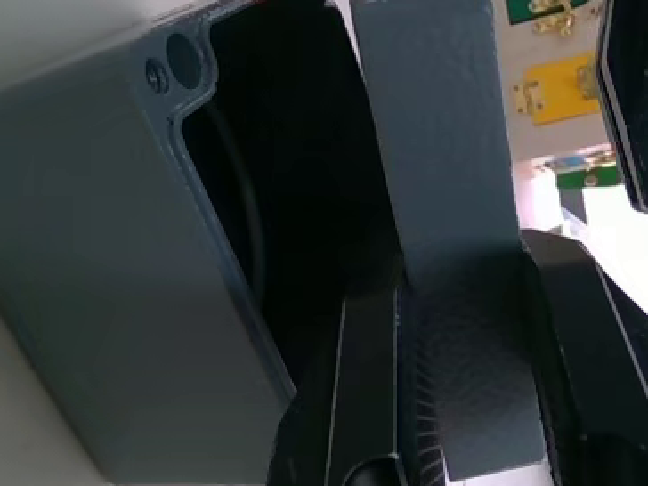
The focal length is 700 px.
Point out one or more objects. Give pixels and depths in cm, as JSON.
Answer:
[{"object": "lid", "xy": [440, 155], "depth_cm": 8.3}, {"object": "box", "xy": [91, 266], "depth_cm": 10.1}]

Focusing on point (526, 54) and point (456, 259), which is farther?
point (526, 54)

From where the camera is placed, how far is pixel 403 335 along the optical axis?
0.079 metres

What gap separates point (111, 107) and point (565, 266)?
0.193 feet

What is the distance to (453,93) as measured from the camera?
0.081 meters

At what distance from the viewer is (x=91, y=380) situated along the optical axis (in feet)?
0.368

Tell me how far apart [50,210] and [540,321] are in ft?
0.220

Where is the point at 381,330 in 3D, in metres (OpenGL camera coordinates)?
(0.007, -0.010, -0.078)

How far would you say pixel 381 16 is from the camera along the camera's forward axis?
7.8 cm

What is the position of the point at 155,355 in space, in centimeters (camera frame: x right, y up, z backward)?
(-2.5, -1.7, -10.6)

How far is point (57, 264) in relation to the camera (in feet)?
0.337

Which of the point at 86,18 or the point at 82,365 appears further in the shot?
the point at 86,18

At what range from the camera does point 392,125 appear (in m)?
0.082

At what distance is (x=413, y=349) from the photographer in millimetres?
79

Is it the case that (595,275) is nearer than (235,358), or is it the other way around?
(595,275)

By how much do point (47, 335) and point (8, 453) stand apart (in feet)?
0.061

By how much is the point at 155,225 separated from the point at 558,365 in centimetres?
5.5

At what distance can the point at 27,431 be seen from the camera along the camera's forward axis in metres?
0.113
